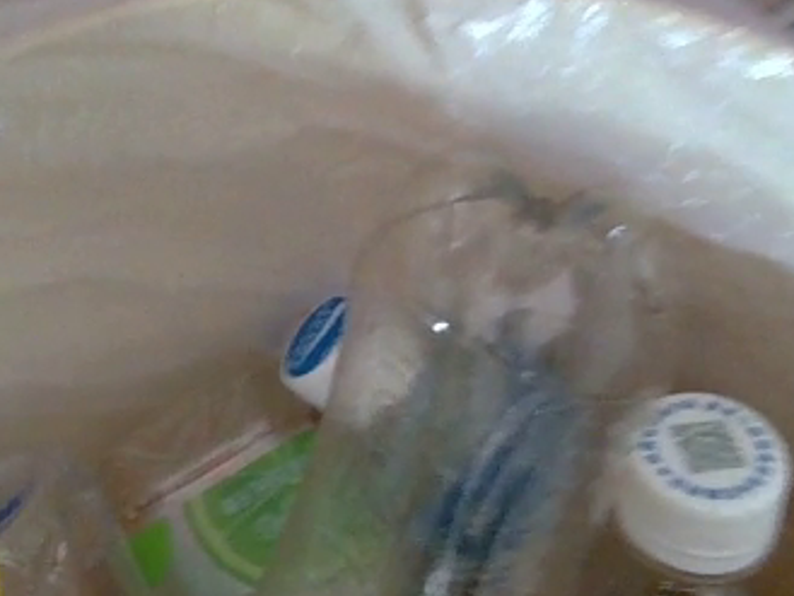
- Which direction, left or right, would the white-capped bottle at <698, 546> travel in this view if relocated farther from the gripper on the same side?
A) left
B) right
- B
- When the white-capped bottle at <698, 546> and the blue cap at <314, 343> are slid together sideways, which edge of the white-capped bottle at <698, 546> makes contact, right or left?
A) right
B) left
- B
